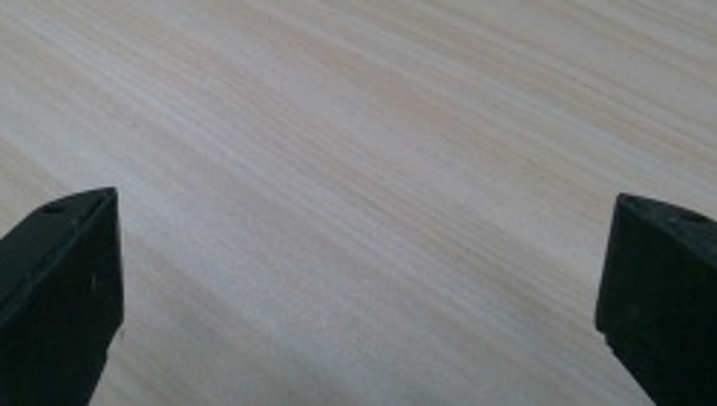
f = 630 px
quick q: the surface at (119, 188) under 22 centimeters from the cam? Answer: Yes
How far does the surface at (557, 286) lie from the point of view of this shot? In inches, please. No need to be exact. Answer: The surface at (557, 286) sits about 6 inches away.
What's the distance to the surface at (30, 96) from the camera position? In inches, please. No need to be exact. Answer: I'd say 6 inches.
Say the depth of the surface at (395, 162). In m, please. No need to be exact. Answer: About 0.16 meters.
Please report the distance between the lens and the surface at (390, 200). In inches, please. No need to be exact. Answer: Its depth is about 6 inches.
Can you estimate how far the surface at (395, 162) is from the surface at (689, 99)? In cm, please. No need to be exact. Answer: That's roughly 9 centimeters.
